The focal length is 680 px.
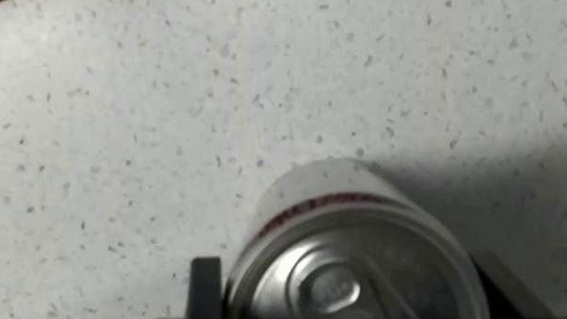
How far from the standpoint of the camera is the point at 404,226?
0.143m

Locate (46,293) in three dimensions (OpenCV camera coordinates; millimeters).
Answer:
(-90, 51, 248)

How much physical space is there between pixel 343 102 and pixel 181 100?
0.057m

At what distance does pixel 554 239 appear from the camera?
24.8cm

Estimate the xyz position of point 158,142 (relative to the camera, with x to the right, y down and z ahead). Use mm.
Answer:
(-45, -6, 245)

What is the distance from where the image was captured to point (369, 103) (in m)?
0.244

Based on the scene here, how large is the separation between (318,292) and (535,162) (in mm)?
133

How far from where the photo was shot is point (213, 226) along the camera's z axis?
0.809ft

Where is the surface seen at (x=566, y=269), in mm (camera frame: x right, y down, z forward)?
(99, 39, 248)

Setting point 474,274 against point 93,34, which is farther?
point 93,34

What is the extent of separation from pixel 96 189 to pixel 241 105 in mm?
61

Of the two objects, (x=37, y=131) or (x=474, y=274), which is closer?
(x=474, y=274)

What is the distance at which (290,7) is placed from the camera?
24.2cm

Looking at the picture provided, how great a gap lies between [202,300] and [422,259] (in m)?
0.046

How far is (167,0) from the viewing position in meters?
0.241

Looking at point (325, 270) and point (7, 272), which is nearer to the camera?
point (325, 270)

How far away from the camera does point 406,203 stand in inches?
6.11

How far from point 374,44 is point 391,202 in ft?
0.355

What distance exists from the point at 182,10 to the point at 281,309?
5.29 inches

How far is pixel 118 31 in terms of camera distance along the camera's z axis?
0.794 feet

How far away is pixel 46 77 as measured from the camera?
0.243 meters
